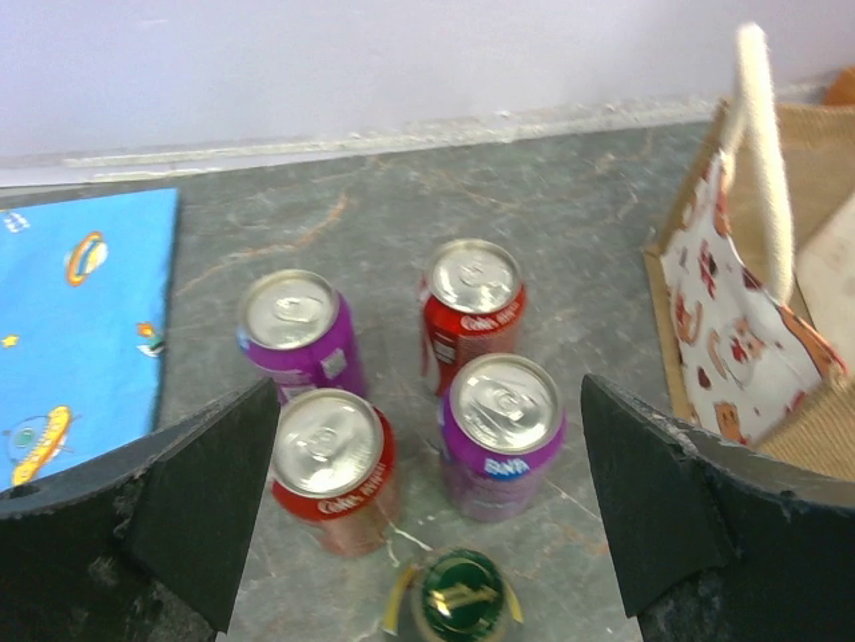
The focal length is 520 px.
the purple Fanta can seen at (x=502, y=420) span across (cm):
6.0
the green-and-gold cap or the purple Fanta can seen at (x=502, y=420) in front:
green-and-gold cap
